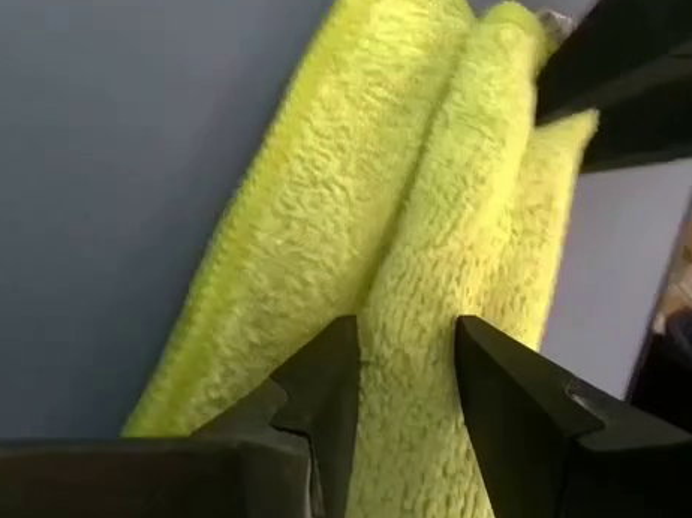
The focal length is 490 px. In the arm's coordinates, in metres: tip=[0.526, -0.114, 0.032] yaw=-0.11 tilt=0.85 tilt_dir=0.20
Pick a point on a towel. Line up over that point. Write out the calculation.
Towel: at (432, 237)
Going straight down, the gripper lands at: (405, 340)
Offset right in the picture ≈ 0.000 m
Offset up in the picture ≈ 0.023 m
Picture right, in the arm's axes = (cos(yaw), sin(yaw)) = (cos(-0.11), sin(-0.11)) = (0.994, -0.110)
Picture up, in the arm's axes = (-sin(yaw), cos(yaw)) = (0.110, 0.994)
Move = offset right × picture right + offset up × picture up = 0.000 × (0.994, -0.110) + 0.023 × (0.110, 0.994) = (0.003, 0.023) m
Target = tip + move = (0.526, -0.114) + (0.003, 0.023) = (0.529, -0.091) m
Distance to move = √(0.003² + 0.023²) = 0.023 m
Lined up to begin with (within 0.02 m)? 0.023 ≥ 0.02, so no
